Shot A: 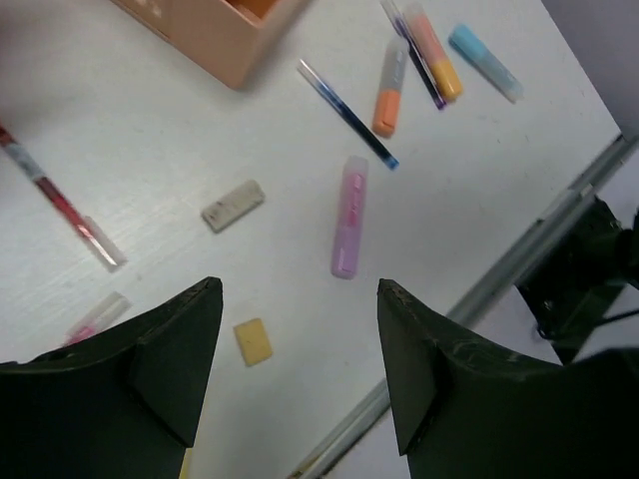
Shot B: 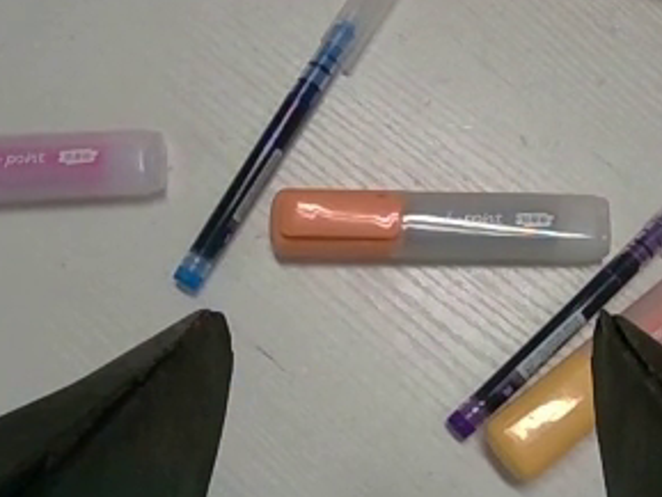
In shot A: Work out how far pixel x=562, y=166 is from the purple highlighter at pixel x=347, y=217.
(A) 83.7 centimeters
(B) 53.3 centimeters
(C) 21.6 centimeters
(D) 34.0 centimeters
(D) 34.0 centimeters
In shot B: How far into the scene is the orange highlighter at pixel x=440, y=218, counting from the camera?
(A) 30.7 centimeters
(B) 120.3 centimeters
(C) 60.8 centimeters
(A) 30.7 centimeters
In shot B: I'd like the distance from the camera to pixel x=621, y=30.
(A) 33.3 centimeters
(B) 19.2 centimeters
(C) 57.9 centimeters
(A) 33.3 centimeters
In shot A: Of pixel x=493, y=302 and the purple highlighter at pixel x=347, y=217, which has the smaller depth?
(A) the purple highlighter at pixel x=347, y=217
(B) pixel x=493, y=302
(A) the purple highlighter at pixel x=347, y=217
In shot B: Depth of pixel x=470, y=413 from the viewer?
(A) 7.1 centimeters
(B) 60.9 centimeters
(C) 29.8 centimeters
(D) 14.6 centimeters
(C) 29.8 centimeters
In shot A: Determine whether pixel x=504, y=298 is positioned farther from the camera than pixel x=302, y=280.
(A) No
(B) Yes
(B) Yes
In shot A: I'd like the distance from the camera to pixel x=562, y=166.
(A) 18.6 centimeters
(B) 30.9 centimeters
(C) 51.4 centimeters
(C) 51.4 centimeters
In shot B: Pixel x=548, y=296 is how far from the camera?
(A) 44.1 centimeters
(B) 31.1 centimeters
(B) 31.1 centimeters
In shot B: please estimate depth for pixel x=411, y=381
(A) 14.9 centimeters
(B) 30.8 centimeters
(B) 30.8 centimeters
